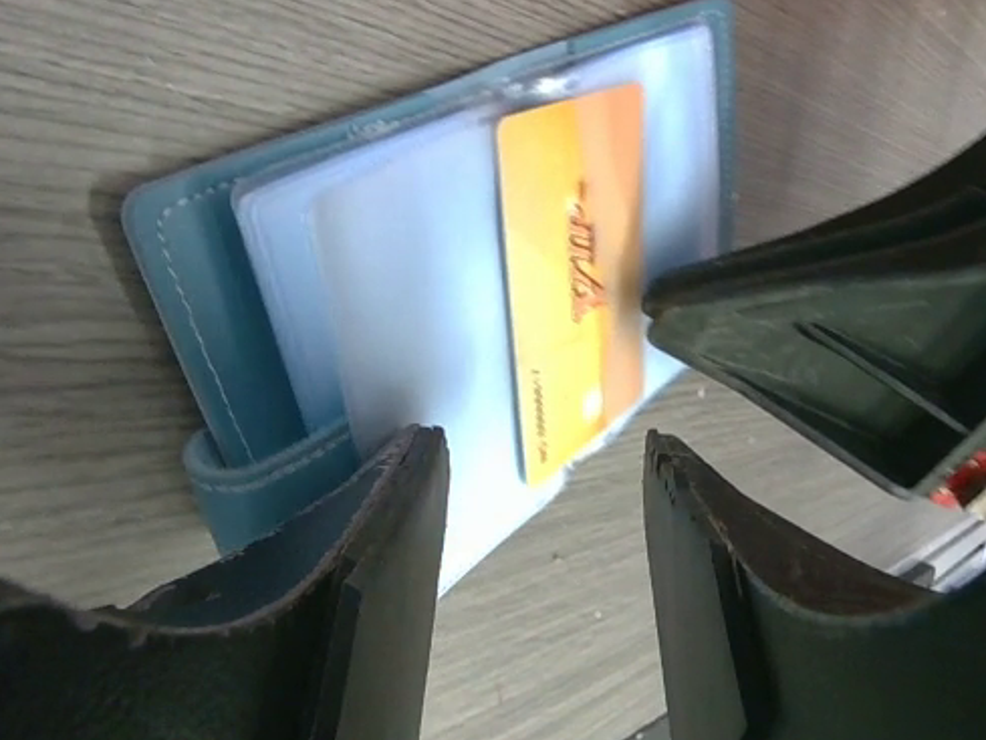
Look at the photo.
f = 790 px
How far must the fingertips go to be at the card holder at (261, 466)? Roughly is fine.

roughly 2 in

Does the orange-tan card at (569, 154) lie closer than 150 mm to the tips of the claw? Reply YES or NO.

YES

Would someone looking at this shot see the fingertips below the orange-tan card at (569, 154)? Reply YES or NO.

YES

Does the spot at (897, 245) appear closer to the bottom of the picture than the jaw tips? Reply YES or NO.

NO

